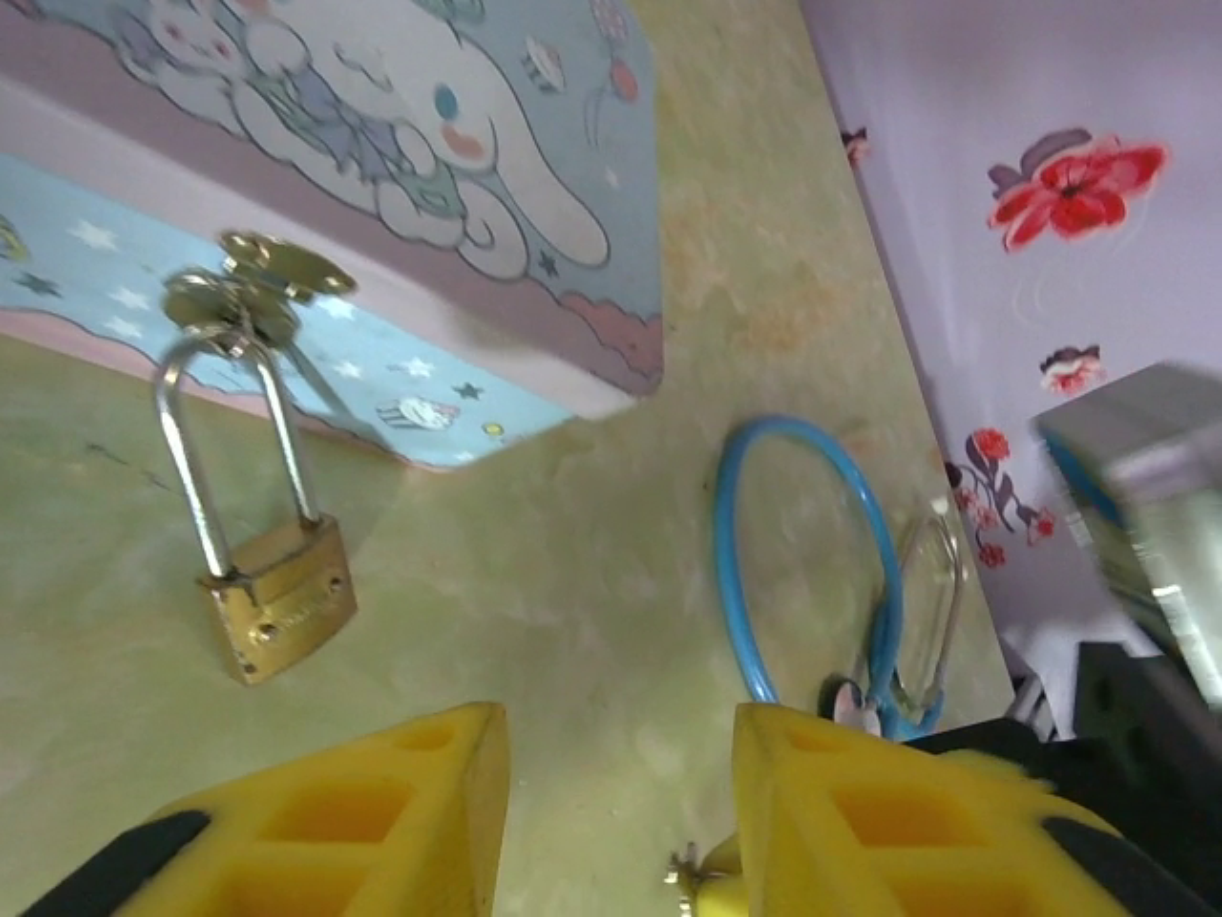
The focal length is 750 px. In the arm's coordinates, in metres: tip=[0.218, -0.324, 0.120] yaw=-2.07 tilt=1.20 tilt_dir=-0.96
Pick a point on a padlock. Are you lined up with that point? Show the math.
Padlock: at (281, 593)
Spot straight below the gripper: (246, 746)
Offset right in the image: about -0.009 m (measured in the arm's xy plane; from this camera angle, the point appears right of the landing spot)
Offset up in the image: about 0.027 m
Image right, in the arm's axes = (cos(yaw), sin(yaw)) = (cos(-2.07), sin(-2.07)) = (-0.479, -0.878)
Image up, in the arm's axes = (-sin(yaw), cos(yaw)) = (0.878, -0.479)
Move = offset right * image right + offset up * image up = -0.009 * (-0.479, -0.878) + 0.027 * (0.878, -0.479) = (0.028, -0.005) m
Goal = tip + move = (0.218, -0.324) + (0.028, -0.005) = (0.246, -0.329) m
Distance to move = sqrt(0.028^2 + (-0.005)^2) = 0.028 m
Lined up (within 0.02 m)? 0.028 >= 0.02, so no
